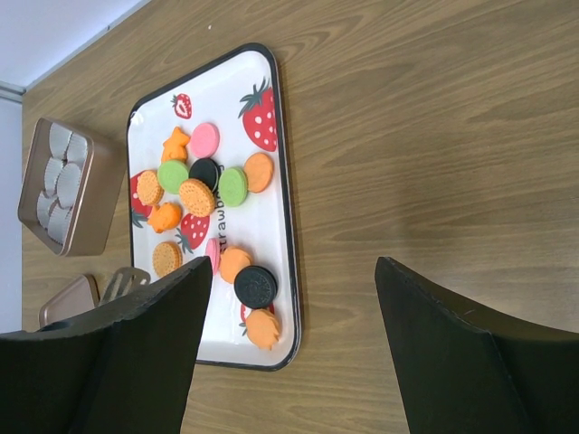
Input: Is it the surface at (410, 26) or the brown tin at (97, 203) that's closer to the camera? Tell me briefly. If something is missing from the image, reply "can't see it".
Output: The surface at (410, 26), by the look of it.
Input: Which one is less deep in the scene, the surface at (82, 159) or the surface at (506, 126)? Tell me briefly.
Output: That's the surface at (506, 126).
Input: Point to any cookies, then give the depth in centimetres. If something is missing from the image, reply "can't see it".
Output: (203, 188), 40.3 centimetres
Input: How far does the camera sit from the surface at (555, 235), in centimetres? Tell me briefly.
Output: 25.0 centimetres, roughly.
